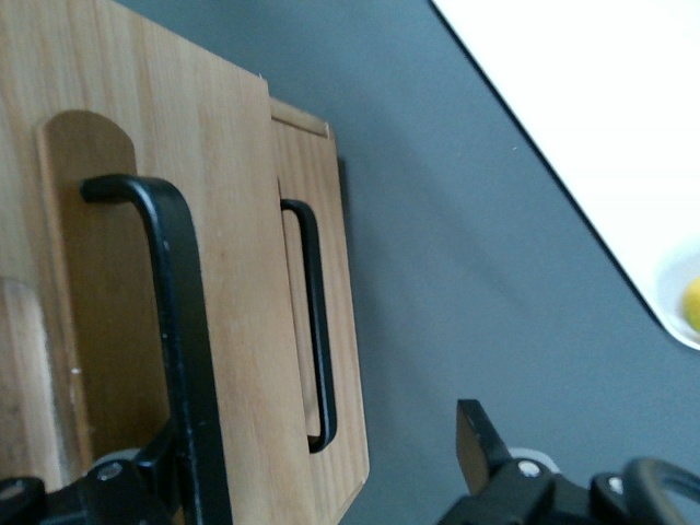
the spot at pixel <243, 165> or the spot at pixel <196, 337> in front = the spot at pixel <196, 337>
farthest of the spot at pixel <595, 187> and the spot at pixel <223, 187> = the spot at pixel <595, 187>
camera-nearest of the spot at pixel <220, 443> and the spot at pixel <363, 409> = the spot at pixel <220, 443>
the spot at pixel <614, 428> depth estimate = 320 millimeters
